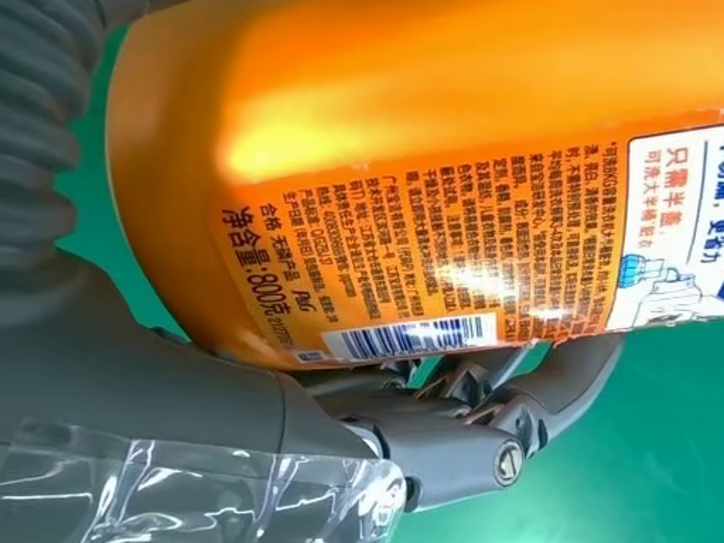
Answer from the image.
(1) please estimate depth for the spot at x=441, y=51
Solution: 0.086 m
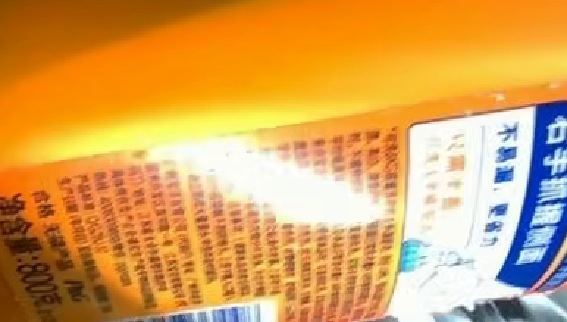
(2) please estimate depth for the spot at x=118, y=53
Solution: 0.079 m
